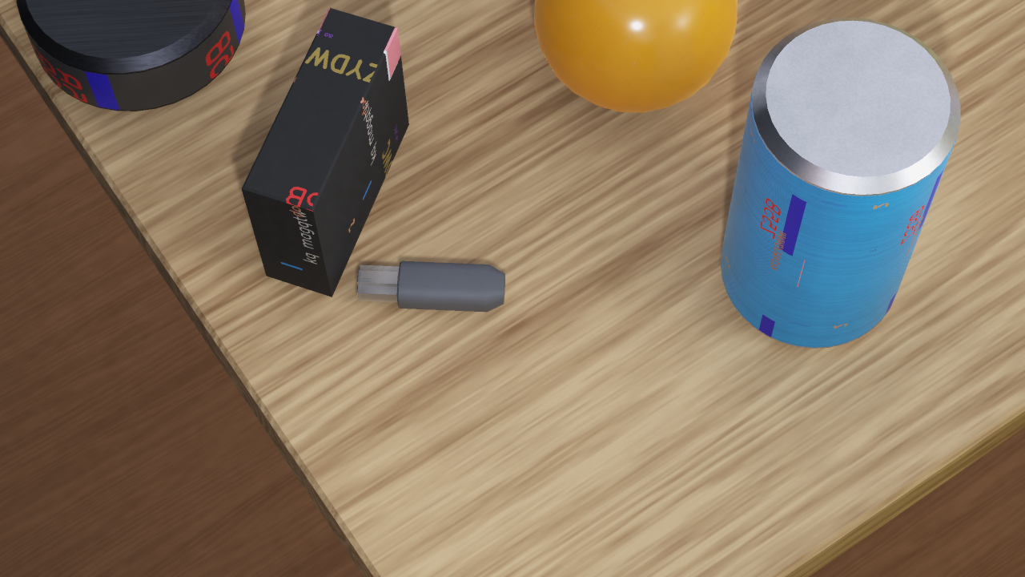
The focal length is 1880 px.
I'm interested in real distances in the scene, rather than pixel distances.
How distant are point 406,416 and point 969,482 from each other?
3.225 feet

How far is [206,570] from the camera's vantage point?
1536 millimetres

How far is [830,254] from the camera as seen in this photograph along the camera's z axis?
620mm

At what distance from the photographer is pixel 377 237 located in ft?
2.337

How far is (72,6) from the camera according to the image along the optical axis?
719mm

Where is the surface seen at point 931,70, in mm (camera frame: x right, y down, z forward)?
(133, -69, 598)

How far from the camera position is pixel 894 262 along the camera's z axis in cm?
63.8

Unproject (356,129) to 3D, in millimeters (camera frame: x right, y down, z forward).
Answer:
(-55, -56, 663)

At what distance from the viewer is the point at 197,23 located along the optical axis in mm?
714

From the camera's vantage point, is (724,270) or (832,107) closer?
(832,107)

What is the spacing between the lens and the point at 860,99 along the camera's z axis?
594 mm

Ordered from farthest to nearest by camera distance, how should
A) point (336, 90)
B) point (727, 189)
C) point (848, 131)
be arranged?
point (727, 189) > point (336, 90) > point (848, 131)

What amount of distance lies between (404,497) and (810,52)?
0.689 feet

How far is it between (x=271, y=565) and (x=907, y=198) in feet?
3.379

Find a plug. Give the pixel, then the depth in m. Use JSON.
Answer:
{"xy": [433, 285], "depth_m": 0.688}

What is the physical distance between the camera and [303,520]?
155.4 cm

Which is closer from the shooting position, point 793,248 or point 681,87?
point 793,248

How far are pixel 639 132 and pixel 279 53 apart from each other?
0.482 ft
